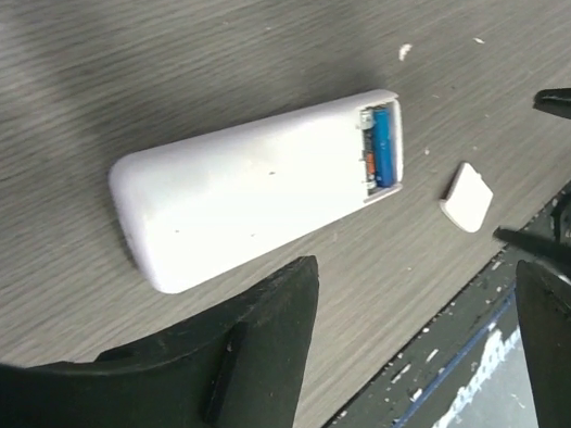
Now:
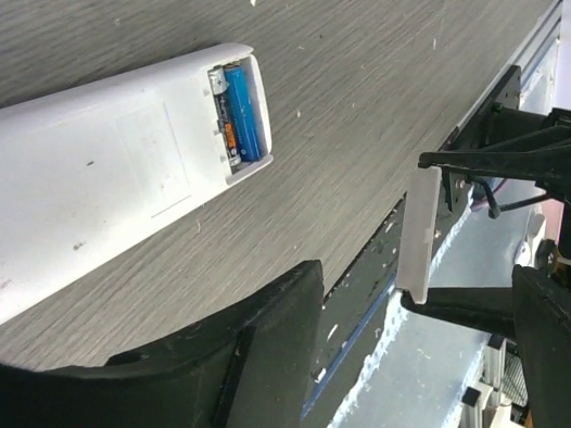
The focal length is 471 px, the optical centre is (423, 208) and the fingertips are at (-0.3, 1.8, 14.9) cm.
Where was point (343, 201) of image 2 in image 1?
[456, 234]
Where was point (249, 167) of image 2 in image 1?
[381, 192]
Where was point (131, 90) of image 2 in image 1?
[306, 121]
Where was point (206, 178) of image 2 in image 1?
[347, 196]
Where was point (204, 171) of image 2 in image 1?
[346, 189]
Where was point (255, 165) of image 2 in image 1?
[386, 190]
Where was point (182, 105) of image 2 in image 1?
[338, 136]
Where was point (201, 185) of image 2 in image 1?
[343, 200]
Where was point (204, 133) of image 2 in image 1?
[351, 159]
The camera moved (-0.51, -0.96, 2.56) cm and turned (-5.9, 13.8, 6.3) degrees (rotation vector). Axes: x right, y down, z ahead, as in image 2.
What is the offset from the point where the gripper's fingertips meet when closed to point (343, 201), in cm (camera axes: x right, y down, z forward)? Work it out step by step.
Same point in image 1: (456, 234)
Lens distortion: small
With the camera's turn undone = (456, 234) rotated by (5.9, -13.8, -6.3) degrees = (342, 188)
Shift in y = 188 - 201 = -13 px
Pixels from centre = 188 - 208 = -20 px
Depth = (focal length * move down - pixels from centre * move ahead) / shift = (471 * (-0.96) - (-20) * 2.56) / (-13) = (-452.16 - (-51.2)) / (-13) = -400.96 / (-13) = 30.8 cm
Right of the camera = (x - centre x) * depth / focal length = (343 - 423) * 30.8 / 471 = -5.2 cm
Down from the camera = (y - centre y) * depth / focal length = (201 - 208) * 30.8 / 471 = -0.5 cm
From the fingertips = (right, down, depth) - fingertips = (-5.2, -0.5, 30.8) - (-0.3, 1.8, 14.9) = (-4.9, -2.3, 15.9) cm
Is that point where the fingertips would close? no
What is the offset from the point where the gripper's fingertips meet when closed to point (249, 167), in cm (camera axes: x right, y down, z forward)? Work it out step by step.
Same point in image 1: (381, 192)
Lens distortion: small
With the camera's turn undone = (381, 192) rotated by (5.9, -13.8, -6.3) degrees = (257, 152)
Shift in y = 152 - 167 = -15 px
Pixels from centre = 152 - 208 = -56 px
Depth = (focal length * move down - pixels from centre * move ahead) / shift = (471 * (-0.96) - (-56) * 2.56) / (-15) = (-452.16 - (-143.36)) / (-15) = -308.8 / (-15) = 20.6 cm
Right of the camera = (x - centre x) * depth / focal length = (249 - 423) * 20.6 / 471 = -7.6 cm
Down from the camera = (y - centre y) * depth / focal length = (167 - 208) * 20.6 / 471 = -1.8 cm
From the fingertips = (right, down, depth) - fingertips = (-7.6, -1.8, 20.6) - (-0.3, 1.8, 14.9) = (-7.3, -3.6, 5.7) cm
Is that point where the fingertips would close? no
